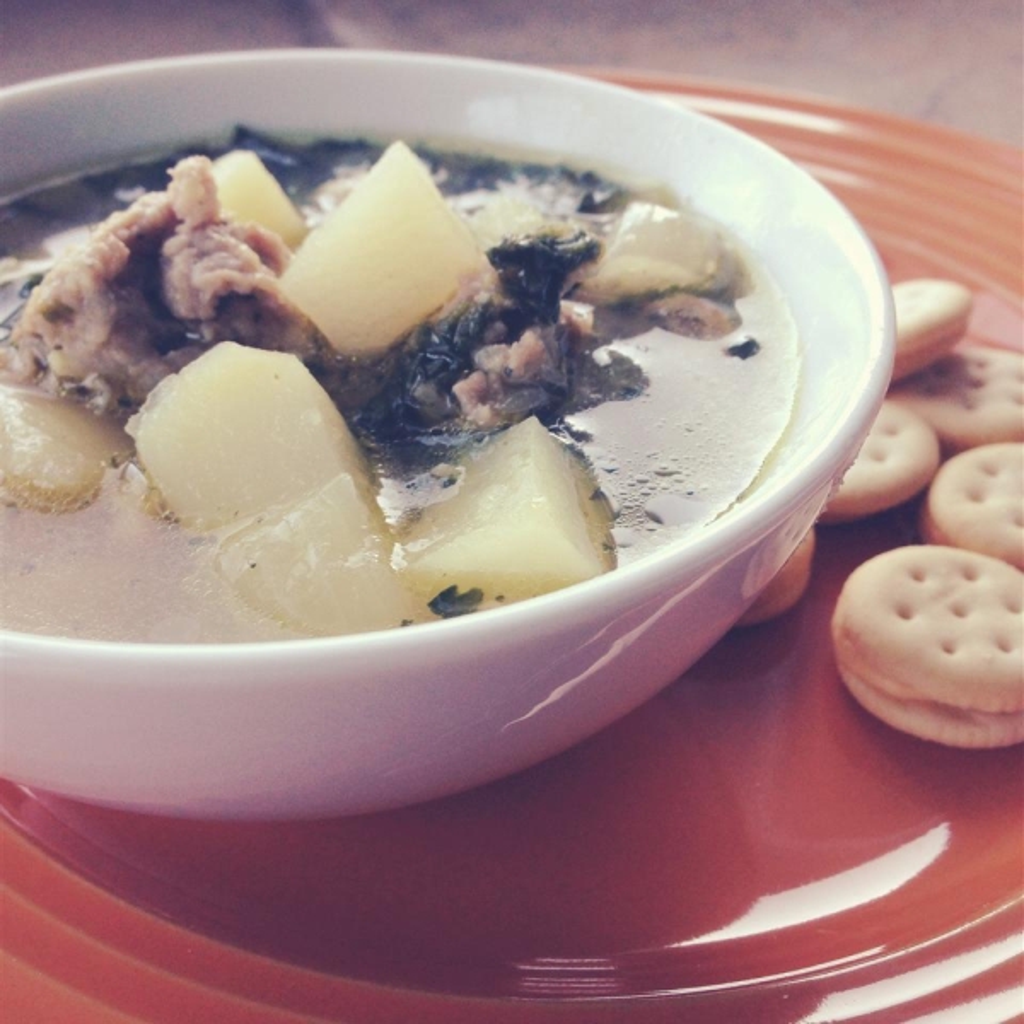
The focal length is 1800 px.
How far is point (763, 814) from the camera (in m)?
0.234
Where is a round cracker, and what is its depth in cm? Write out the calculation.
Location: (886, 466)
Endpoints: (840, 521), (924, 420)
Apparent span = √((924 - 840)² + (521 - 420)²) = 131 px
Real span ≈ 2.1 cm
Distance from the camera = focal length · real span / apparent span = 1800 · 2.1 / 131 = 28.9 cm
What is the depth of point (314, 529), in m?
0.221
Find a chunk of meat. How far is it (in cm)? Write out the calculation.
Location: (514, 379)
Endpoints: (461, 413), (564, 345)
Apparent span = √((564 - 461)² + (413 - 345)²) = 123 px
Real span ≈ 1.7 cm
Distance from the camera = focal length · real span / apparent span = 1800 · 1.7 / 123 = 24.9 cm
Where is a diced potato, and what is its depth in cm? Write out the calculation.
Location: (241, 436)
Endpoints: (135, 442), (349, 430)
Apparent span = √((349 - 135)² + (442 - 430)²) = 214 px
Real span ≈ 2.8 cm
Distance from the camera = focal length · real span / apparent span = 1800 · 2.8 / 214 = 23.6 cm
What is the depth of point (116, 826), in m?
0.230
